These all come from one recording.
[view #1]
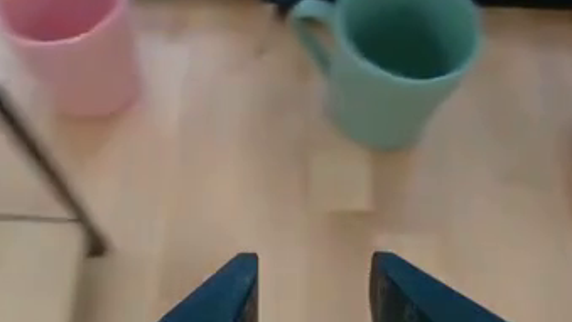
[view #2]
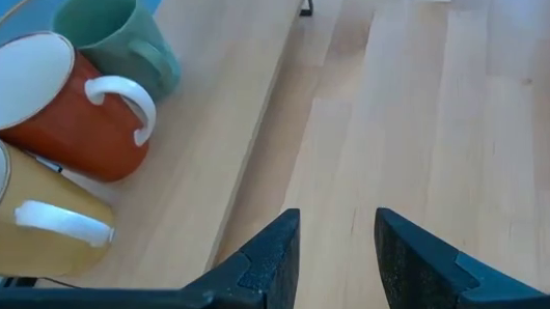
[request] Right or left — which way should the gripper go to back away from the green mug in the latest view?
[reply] right
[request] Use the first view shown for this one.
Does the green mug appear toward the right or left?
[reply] right
